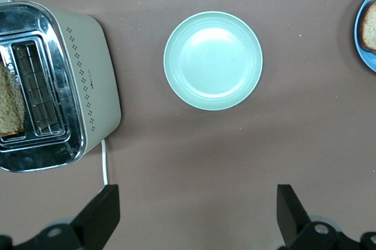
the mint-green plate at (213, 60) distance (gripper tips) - 411 mm.
